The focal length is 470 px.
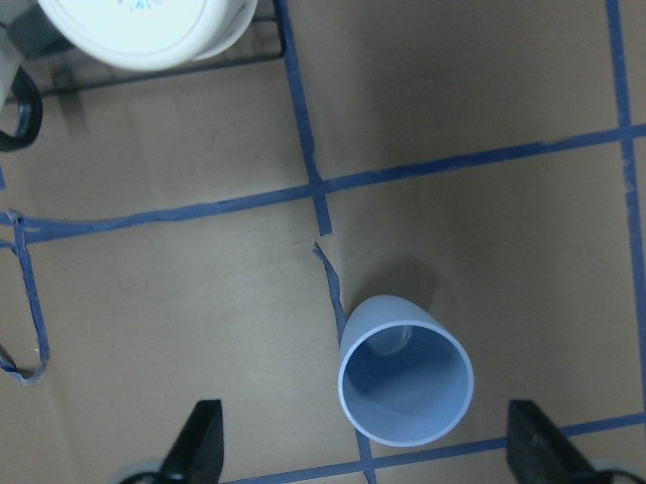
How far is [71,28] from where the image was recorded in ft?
0.670

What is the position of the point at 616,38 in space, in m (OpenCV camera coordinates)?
(0.214, -0.151, 0.343)

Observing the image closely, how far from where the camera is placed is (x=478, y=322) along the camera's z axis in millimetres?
376

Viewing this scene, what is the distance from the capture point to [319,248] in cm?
36.5

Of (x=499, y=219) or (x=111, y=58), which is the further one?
(x=499, y=219)

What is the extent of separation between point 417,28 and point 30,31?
0.251 metres

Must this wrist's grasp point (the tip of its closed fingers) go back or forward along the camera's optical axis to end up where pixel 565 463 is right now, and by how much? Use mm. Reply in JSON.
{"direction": "back", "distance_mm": 50}

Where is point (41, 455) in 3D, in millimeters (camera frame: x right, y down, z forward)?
(-236, 176, 388)

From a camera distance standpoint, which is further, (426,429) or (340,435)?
(340,435)

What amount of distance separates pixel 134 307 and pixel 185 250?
62 millimetres

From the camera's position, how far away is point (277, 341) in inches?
14.81

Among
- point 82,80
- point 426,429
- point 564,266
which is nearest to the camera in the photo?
point 426,429

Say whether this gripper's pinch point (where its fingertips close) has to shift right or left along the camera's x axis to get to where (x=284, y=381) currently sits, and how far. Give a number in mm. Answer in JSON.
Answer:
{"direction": "left", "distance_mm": 46}

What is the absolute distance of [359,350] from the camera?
36.6 cm

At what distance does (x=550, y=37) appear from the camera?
34.3 centimetres

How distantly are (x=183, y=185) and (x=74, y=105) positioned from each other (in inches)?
3.86

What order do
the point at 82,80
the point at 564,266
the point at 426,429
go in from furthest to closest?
1. the point at 564,266
2. the point at 82,80
3. the point at 426,429

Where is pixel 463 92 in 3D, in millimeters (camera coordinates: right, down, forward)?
(103, -113, 348)

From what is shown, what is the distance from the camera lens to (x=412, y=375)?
33.8 cm

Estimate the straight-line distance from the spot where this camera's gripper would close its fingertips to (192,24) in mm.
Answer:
172

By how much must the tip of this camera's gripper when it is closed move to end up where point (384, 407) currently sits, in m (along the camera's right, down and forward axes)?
(0.026, 0.052, 0.152)

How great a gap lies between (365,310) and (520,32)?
232 mm

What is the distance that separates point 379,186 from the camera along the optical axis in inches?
14.11

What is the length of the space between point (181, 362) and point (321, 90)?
24.1 cm

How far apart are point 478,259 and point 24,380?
14.86 inches

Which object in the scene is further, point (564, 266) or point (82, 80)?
point (564, 266)

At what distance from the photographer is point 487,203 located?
361 mm
